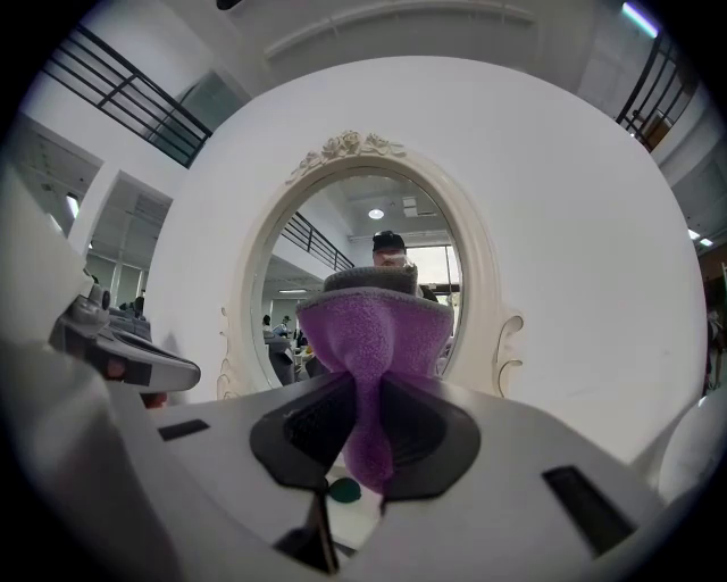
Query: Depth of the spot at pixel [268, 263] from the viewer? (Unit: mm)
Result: ~427 millimetres.
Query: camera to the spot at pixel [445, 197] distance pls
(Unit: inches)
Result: ~10.1 inches.
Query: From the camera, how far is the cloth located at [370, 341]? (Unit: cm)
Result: ~10.1 centimetres.
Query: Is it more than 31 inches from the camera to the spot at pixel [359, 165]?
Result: Nope.
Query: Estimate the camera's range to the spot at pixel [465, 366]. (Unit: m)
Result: ~0.206 metres.
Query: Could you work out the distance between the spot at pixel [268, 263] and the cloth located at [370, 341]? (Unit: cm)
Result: ~43.5 centimetres.
